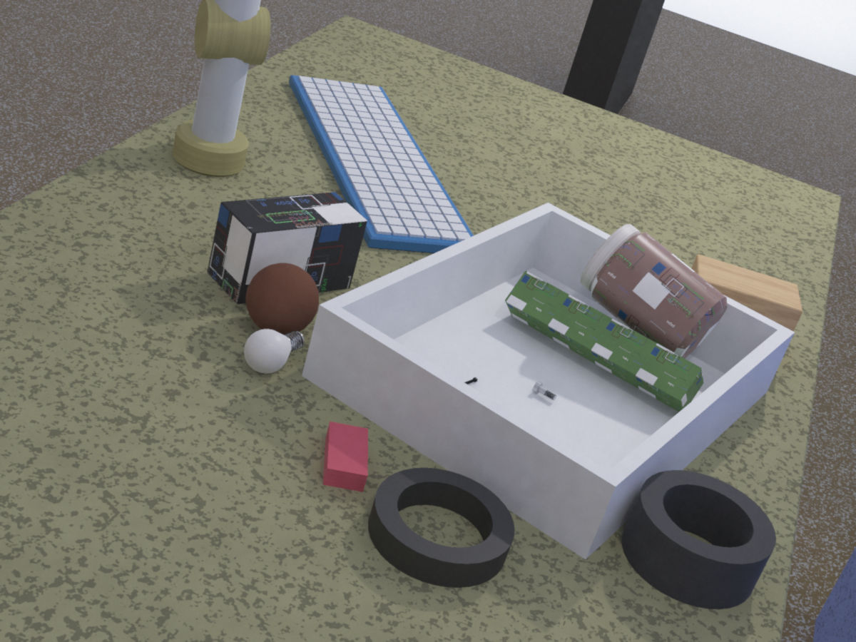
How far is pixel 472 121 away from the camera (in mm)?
1790

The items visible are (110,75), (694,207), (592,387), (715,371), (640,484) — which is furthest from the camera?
(110,75)

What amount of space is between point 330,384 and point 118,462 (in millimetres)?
217

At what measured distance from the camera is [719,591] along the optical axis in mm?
1015

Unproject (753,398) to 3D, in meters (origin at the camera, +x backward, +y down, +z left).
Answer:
(-1.302, 0.077, -0.325)

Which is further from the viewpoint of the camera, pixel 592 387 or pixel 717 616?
pixel 592 387

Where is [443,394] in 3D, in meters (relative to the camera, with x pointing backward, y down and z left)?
(-1.070, 0.060, -0.013)

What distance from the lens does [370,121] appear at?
1652 millimetres

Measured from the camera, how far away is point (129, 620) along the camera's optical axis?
2.822 feet

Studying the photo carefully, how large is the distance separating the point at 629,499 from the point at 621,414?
179 mm

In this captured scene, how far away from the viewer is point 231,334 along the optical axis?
3.881ft

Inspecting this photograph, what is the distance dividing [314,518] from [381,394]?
15.1 cm

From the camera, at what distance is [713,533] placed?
43.07 inches

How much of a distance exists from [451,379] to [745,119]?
3685mm

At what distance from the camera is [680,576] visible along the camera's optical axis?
1.01m

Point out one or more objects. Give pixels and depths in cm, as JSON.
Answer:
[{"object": "box", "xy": [605, 342], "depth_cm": 126.5}]

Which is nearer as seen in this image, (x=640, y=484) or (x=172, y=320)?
(x=640, y=484)

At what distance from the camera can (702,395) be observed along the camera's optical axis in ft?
3.79
